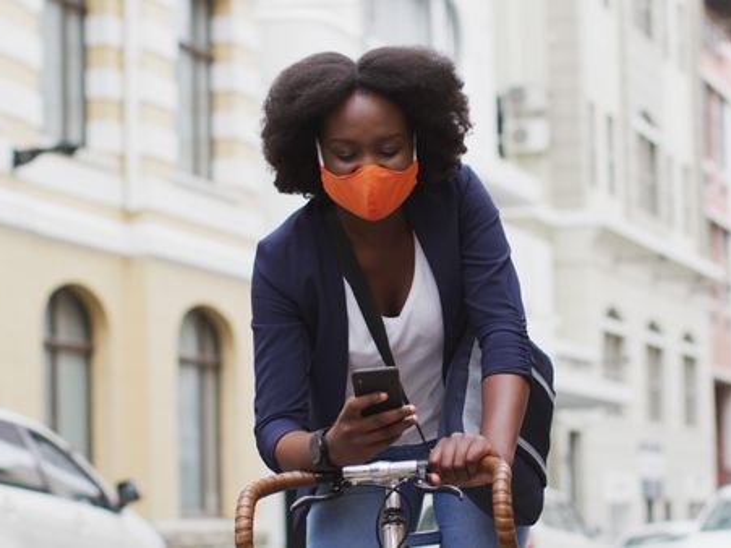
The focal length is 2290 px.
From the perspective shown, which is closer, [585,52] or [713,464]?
[585,52]

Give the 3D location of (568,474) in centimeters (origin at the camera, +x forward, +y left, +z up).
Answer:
(4009, -355, -351)

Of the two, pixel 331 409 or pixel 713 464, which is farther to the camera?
pixel 713 464

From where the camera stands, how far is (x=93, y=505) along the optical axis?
1360 centimetres

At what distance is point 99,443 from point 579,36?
1994 centimetres

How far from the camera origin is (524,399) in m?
4.45

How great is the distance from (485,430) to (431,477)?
25cm

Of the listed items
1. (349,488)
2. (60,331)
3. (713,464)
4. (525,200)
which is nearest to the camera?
(349,488)

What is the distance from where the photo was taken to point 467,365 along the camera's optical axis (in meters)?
4.65

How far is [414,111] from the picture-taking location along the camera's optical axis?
14.8 ft

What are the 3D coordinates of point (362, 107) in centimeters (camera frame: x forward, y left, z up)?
(446, 1, 32)

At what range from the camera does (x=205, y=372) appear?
24.9m

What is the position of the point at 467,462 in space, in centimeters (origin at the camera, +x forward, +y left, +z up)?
(409, -18, -34)

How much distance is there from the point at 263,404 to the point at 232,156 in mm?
20700

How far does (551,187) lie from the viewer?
40593 mm

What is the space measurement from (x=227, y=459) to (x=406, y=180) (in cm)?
2068

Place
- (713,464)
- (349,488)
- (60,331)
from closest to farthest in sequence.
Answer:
(349,488) < (60,331) < (713,464)

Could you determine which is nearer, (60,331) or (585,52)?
(60,331)

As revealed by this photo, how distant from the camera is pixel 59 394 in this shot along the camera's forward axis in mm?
21718

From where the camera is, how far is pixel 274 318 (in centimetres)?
459

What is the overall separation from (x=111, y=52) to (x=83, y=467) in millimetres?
9671

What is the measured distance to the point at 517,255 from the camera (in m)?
35.6

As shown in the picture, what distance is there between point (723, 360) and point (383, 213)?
49637mm
